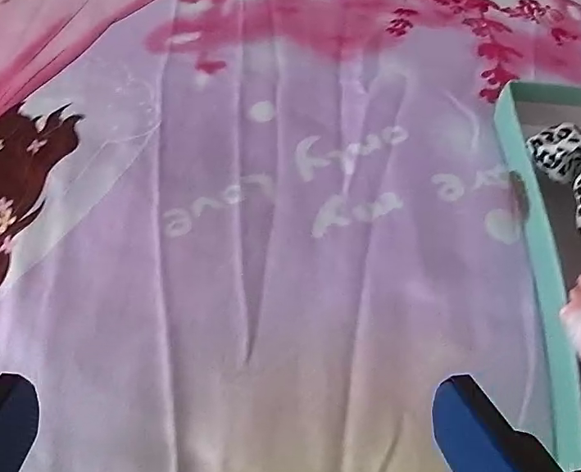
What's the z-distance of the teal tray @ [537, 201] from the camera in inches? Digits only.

7.7

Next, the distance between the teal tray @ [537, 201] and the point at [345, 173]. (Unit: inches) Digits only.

3.6

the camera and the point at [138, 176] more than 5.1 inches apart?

yes

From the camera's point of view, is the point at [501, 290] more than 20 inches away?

no

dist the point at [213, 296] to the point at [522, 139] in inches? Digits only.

6.1

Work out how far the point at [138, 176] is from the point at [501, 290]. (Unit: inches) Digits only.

7.0

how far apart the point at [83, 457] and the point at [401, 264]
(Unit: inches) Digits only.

6.0

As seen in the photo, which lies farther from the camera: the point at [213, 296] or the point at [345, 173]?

point at [345, 173]

